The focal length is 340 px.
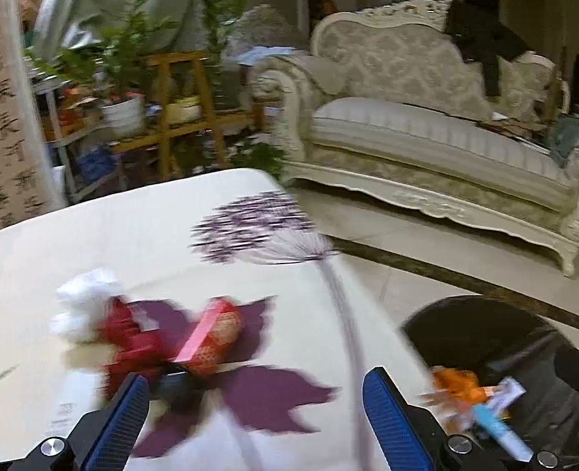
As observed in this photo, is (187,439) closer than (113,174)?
Yes

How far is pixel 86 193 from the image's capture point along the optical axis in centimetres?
123.9

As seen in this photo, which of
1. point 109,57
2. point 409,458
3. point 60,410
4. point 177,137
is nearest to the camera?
point 409,458

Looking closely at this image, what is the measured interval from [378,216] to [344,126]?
0.453 meters

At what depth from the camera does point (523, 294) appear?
117.0 cm

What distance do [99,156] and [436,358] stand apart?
1.427 metres

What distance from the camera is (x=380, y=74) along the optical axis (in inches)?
72.10

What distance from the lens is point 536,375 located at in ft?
0.944

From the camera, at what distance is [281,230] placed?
0.296 metres

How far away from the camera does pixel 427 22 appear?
1670 mm

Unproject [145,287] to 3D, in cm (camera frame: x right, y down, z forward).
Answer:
(-10.8, 3.7, 23.6)

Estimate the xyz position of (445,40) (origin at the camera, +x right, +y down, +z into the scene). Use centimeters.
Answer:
(94.2, -119.3, 162.2)

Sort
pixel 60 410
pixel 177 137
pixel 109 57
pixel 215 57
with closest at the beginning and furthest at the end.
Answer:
pixel 60 410 < pixel 109 57 < pixel 215 57 < pixel 177 137

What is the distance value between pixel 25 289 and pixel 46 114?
1.136 metres

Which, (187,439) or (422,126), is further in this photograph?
(422,126)

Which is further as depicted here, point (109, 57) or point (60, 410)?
point (109, 57)

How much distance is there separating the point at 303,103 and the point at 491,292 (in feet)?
3.780

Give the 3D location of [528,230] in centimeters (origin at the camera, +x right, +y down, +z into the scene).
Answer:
(113.1, -7.3, 131.4)

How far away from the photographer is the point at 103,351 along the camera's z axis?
0.600 ft

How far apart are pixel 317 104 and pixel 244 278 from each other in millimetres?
1473

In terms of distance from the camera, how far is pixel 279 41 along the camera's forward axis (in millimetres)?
3254

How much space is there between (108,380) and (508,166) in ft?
5.065

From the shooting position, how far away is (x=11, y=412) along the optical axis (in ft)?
0.438
